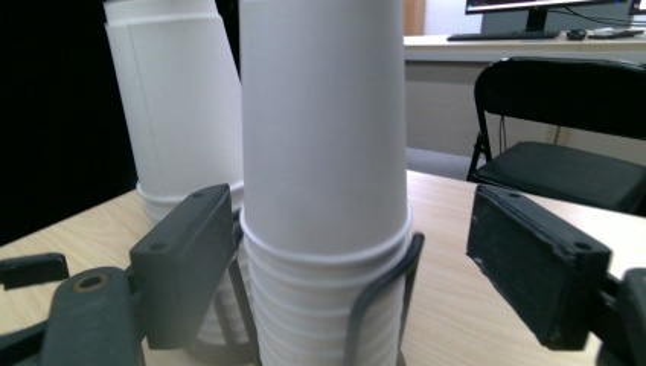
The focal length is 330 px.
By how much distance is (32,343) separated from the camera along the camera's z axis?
0.181 ft

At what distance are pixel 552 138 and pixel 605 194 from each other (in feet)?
1.75

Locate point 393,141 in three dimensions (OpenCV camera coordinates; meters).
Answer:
(0.028, -0.017, 0.129)

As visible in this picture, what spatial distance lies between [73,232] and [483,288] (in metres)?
0.51

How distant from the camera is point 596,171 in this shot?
3.079 ft

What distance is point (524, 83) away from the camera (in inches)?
32.02

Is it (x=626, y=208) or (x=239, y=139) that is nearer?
(x=239, y=139)

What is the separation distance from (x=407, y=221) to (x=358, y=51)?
78mm

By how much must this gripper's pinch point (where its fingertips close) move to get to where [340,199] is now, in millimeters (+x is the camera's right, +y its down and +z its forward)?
(-2, -3, 13)

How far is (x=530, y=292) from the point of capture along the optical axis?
0.07 metres

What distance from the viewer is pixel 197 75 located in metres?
0.18

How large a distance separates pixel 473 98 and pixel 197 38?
148.5cm

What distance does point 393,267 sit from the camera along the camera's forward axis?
144 mm

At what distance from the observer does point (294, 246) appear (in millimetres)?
134

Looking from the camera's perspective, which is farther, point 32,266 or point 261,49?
point 32,266

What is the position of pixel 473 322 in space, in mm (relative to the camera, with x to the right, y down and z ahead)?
(125, 115, 272)

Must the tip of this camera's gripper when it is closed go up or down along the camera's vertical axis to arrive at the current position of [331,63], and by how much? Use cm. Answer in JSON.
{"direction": "up", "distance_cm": 4.8}

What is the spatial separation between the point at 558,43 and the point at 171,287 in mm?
1499

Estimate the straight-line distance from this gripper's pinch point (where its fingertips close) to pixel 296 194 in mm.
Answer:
23

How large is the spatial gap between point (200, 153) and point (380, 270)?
0.12 m

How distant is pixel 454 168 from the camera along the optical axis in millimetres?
1435

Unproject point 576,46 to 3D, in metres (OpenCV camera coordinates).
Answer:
(0.886, -0.477, 1.139)

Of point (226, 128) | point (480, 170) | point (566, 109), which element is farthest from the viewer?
point (480, 170)

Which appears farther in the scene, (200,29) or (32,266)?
(32,266)

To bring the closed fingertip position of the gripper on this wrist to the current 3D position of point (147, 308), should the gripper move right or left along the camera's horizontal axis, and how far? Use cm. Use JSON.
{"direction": "left", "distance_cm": 4.5}

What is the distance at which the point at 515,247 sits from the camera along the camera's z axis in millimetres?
79

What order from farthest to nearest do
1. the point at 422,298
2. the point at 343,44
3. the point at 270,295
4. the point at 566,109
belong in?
the point at 566,109 → the point at 422,298 → the point at 270,295 → the point at 343,44
